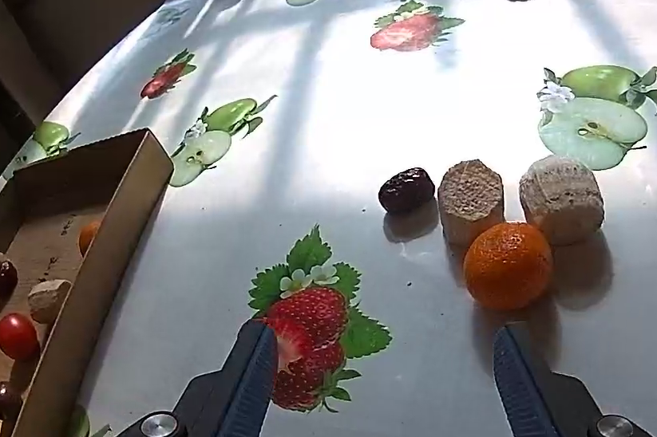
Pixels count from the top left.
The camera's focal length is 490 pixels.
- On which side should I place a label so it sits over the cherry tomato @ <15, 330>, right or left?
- left
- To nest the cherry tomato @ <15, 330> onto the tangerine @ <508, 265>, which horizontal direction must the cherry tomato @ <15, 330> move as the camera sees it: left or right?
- right
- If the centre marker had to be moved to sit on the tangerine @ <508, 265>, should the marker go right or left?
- right
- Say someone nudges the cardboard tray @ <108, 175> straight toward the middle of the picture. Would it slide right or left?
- right
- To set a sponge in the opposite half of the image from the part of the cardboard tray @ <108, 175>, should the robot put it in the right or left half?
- right
